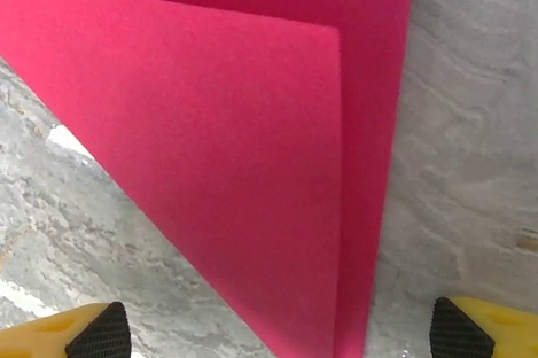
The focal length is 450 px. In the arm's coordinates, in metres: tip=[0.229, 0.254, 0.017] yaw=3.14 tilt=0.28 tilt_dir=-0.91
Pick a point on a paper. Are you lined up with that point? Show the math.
Paper: pixel (208, 24)
Where the gripper would land: (283, 307)
Offset right in the image: about -0.013 m
Offset up in the image: about 0.060 m
Image right, in the arm's axes = (cos(yaw), sin(yaw)) = (cos(3.14), sin(3.14)) = (-1.000, 0.002)
Image up, in the arm's axes = (-sin(yaw), cos(yaw)) = (-0.002, -1.000)
Move = offset right * image right + offset up * image up = -0.013 * (-1.000, 0.002) + 0.060 * (-0.002, -1.000) = (0.013, -0.060) m
Target = tip + move = (0.229, 0.254) + (0.013, -0.060) = (0.242, 0.194) m
Distance to move = sqrt(0.013^2 + (-0.060)^2) = 0.061 m
Lined up (within 0.02 m)? 0.061 >= 0.02, so no
